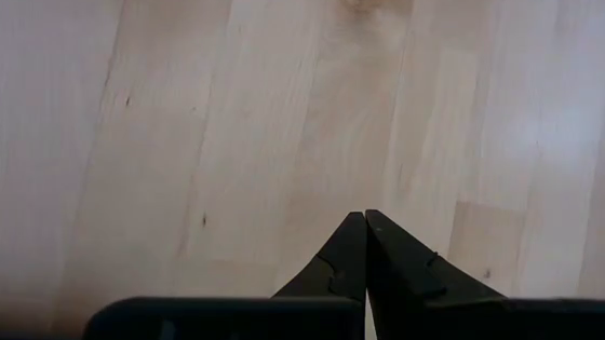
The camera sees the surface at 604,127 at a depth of 22.5 cm.
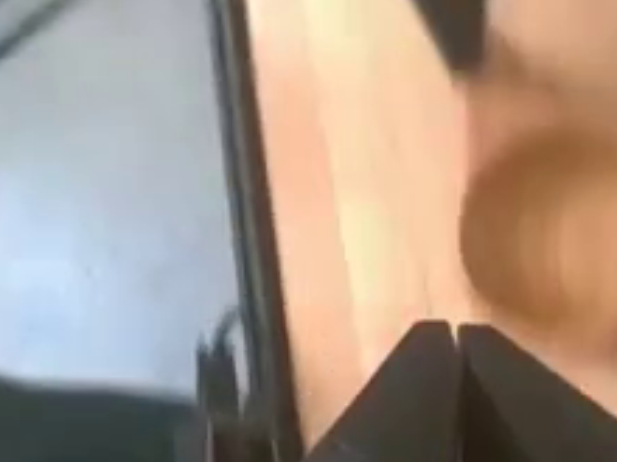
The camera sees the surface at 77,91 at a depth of 233.9 cm.
